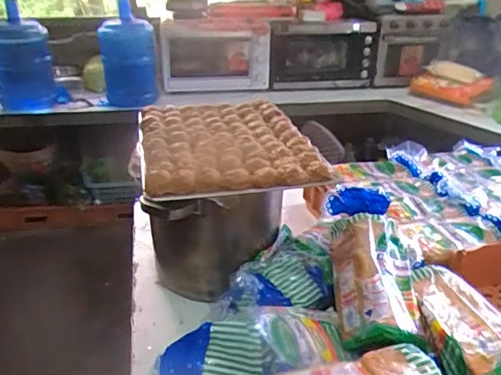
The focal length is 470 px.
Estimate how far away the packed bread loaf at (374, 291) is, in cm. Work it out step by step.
Endpoints: (358, 213), (386, 346)
Real span: about 24.1 cm
Span in the image = sqrt((386 - 358)^2 + (346 - 213)^2) = 136 px
Depth = focal length * real span / span in the image = 470 * 24.1 / 136 = 83.3 cm
